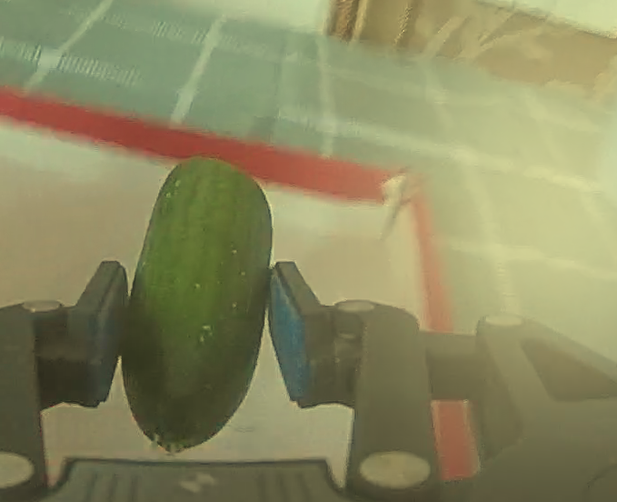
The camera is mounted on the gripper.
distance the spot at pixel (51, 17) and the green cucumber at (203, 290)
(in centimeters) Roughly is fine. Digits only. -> 40
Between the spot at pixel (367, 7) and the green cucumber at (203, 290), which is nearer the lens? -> green cucumber at (203, 290)
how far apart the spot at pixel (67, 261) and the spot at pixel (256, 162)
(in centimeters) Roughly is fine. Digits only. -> 10
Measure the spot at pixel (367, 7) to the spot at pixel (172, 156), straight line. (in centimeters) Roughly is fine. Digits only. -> 39
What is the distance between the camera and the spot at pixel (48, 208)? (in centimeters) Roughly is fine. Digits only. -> 27
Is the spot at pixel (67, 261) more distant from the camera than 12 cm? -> Yes.
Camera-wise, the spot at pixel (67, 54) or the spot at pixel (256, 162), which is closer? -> spot at pixel (256, 162)
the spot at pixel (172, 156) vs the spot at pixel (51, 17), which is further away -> spot at pixel (51, 17)
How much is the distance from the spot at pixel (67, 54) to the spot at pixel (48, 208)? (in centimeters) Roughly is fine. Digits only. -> 18
